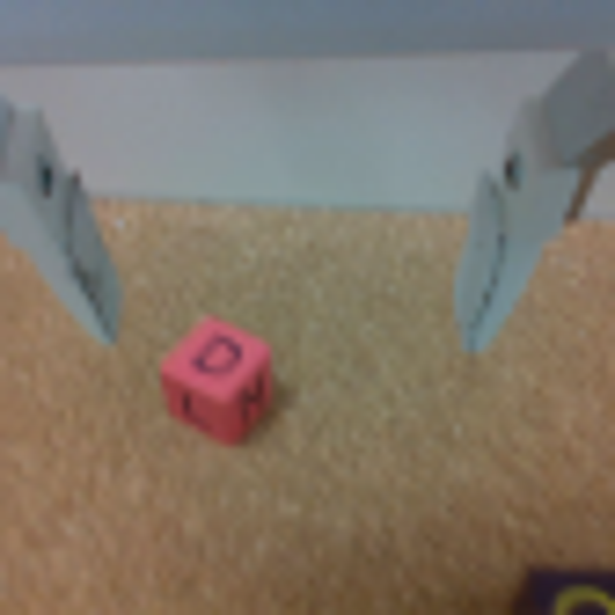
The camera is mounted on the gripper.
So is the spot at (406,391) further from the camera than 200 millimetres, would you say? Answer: yes
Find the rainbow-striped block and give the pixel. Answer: can't see any rainbow-striped block
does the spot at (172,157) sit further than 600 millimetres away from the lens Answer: no
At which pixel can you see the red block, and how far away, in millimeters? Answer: (215,377), 314 millimetres
